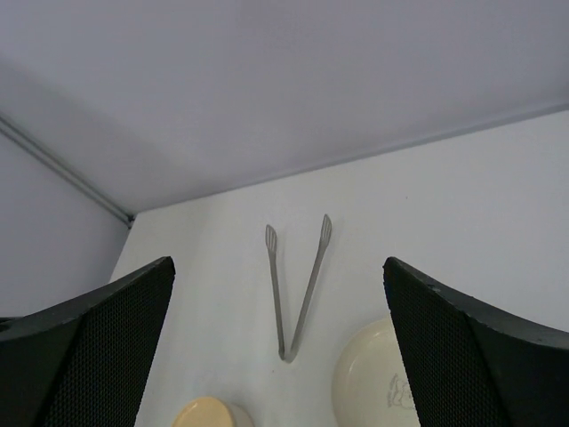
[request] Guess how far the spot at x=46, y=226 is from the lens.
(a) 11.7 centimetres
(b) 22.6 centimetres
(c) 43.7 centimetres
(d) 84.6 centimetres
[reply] d
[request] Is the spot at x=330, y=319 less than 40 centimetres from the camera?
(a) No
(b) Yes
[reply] a
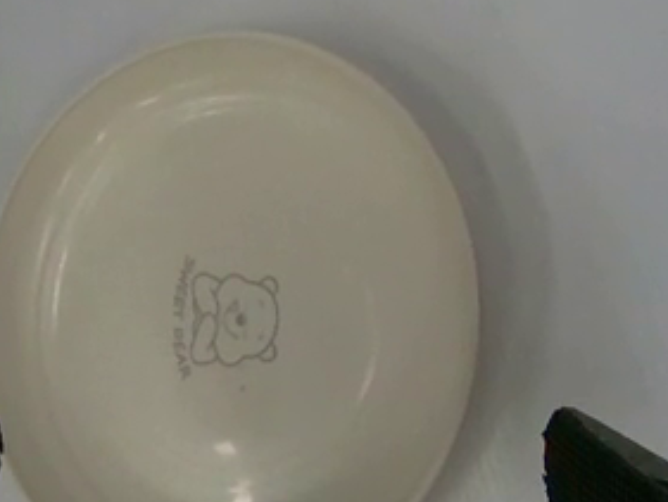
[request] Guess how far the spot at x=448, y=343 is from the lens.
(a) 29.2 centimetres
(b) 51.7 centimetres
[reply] a
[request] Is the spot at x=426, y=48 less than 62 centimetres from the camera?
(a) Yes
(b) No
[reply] a
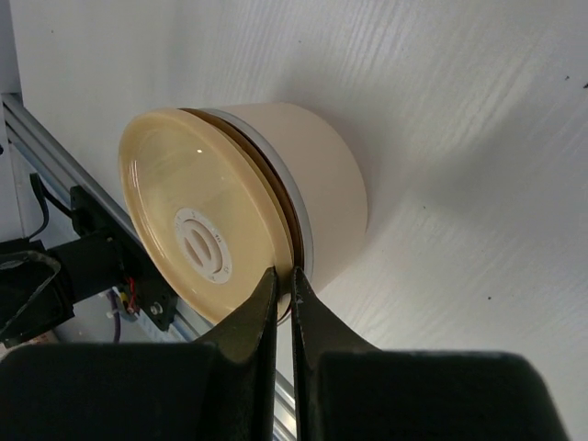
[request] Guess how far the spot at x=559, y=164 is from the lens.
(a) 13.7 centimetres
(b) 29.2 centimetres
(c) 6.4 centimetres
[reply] a
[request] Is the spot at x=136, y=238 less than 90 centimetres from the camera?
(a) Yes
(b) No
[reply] a
